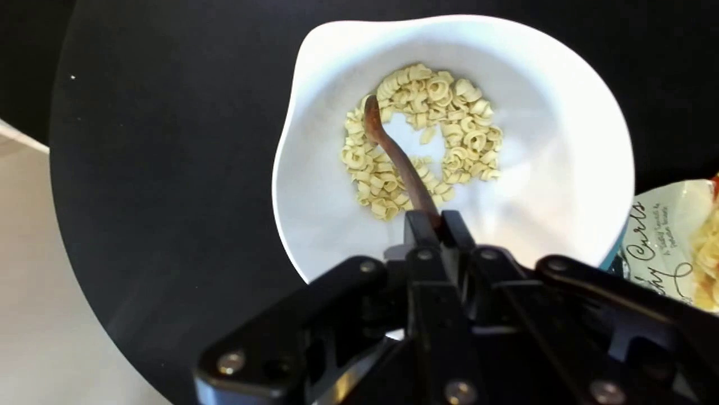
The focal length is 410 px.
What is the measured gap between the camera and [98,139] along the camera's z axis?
0.46 m

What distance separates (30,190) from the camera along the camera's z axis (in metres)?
0.97

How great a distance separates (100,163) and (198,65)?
0.17 meters

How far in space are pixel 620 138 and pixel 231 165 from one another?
1.251 ft

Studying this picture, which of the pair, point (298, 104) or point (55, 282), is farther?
point (55, 282)

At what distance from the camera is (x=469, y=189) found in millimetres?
448

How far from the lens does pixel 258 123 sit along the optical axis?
453 mm

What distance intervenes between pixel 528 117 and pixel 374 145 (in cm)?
14.8

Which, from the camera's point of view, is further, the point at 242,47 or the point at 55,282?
the point at 55,282

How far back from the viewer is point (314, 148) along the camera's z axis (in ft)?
1.26

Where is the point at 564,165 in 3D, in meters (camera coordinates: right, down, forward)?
(0.183, -0.034, 0.371)

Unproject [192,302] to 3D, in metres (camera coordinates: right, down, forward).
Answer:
(-0.229, 0.135, 0.562)

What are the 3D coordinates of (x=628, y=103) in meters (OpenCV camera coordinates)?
(0.294, -0.110, 0.453)

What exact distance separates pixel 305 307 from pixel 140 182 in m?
0.46

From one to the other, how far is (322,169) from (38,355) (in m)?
0.68

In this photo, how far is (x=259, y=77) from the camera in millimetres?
431

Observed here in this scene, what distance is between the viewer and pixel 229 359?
0.09 m

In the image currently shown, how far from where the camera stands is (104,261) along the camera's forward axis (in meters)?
0.53

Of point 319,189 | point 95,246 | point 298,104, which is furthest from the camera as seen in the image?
point 95,246

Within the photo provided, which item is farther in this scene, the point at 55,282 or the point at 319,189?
the point at 55,282

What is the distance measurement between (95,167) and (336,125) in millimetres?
292

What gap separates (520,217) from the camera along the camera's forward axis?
16.63 inches

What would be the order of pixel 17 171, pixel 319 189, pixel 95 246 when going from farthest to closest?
1. pixel 17 171
2. pixel 95 246
3. pixel 319 189
